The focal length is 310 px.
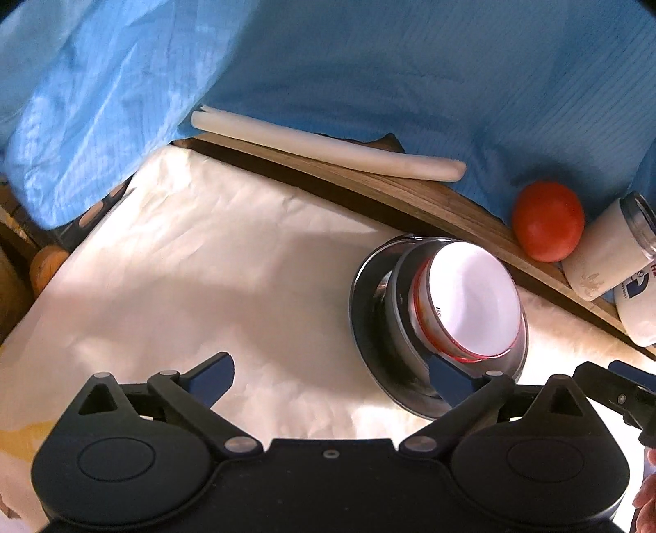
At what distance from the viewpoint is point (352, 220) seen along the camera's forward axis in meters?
0.282

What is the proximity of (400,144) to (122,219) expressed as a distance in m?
0.271

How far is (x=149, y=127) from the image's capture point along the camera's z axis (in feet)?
0.601

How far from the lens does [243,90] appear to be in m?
0.218

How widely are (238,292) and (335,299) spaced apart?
7.8cm

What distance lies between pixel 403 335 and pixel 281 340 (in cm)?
9.2

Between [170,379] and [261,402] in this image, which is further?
[261,402]

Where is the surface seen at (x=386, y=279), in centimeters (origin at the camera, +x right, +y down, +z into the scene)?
(4.1, -0.3, 22.5)

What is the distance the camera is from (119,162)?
18.8 centimetres

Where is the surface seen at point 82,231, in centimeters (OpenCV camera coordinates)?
(-23.5, -4.9, 21.5)

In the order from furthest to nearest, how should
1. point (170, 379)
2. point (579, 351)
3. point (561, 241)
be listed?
point (579, 351), point (561, 241), point (170, 379)

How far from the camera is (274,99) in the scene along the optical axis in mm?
236

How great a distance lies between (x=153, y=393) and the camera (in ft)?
0.264

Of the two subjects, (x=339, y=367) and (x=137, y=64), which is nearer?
(x=137, y=64)

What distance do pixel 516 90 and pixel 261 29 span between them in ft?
0.651

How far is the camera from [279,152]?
234 millimetres

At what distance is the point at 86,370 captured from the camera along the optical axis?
0.168m

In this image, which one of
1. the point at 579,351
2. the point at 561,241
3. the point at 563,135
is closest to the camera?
the point at 563,135

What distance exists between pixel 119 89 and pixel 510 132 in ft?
0.992

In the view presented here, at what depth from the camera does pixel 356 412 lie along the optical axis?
0.678 ft

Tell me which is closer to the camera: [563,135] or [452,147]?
[563,135]

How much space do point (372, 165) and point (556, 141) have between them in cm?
15.8

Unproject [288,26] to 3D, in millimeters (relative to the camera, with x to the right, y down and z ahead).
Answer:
(-32, -189, 165)
